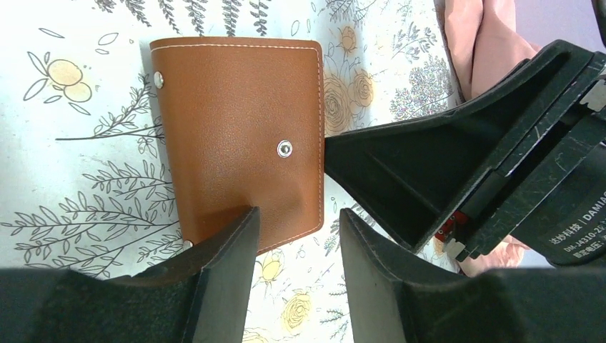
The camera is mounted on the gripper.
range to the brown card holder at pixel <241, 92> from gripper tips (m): 0.06
